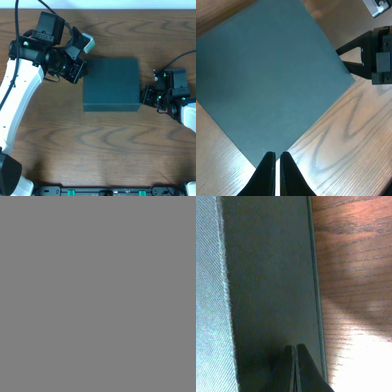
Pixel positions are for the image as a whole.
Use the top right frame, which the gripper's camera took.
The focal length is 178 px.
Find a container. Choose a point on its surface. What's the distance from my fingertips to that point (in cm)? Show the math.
Where the fingertips would meet: pixel (275, 161), depth ≈ 9.5 cm
Container: pixel (259, 81), depth ≈ 22.9 cm
Ahead = object depth − fingertip depth = 22.9 − 9.5 = 13.4 cm
Right of the fingertips ≈ -2.2 cm
Down from the fingertips ≈ -5.5 cm
Straight-line distance = √(ahead² + right² + down²) = √(13.4² + (-2.2)² + (-5.5)²) = 14.7 cm
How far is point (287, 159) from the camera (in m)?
0.08
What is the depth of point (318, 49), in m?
0.26
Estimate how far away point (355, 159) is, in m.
0.37
